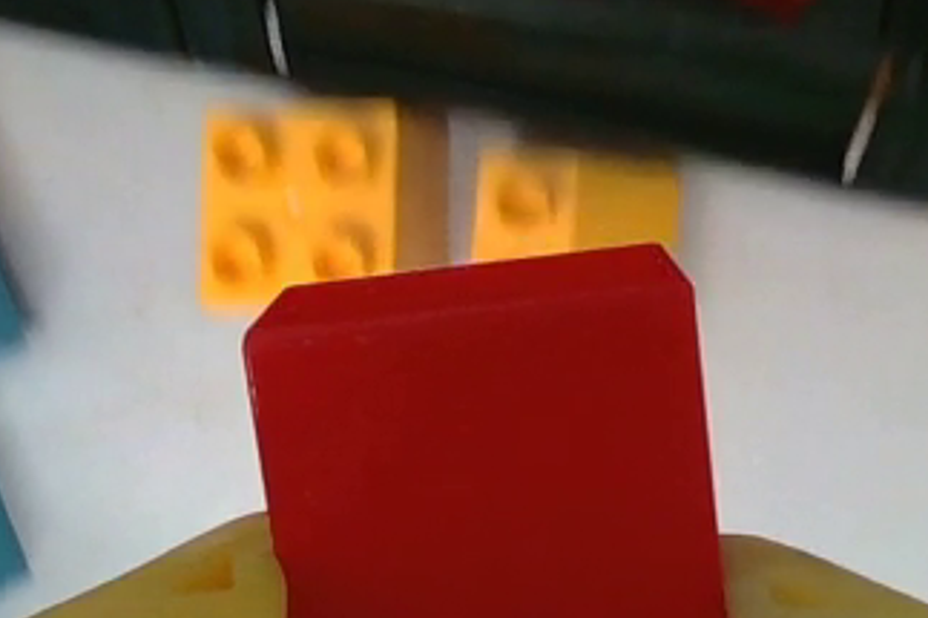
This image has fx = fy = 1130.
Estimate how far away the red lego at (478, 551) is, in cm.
7.9
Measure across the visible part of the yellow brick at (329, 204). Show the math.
True size: about 4.1 cm
Edges: (203, 212), (444, 198)
Size in the image = sqrt((444 - 203)^2 + (212 - 198)^2) = 241 px
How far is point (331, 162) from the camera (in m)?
0.17
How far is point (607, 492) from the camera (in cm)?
7.6
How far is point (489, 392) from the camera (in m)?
0.08
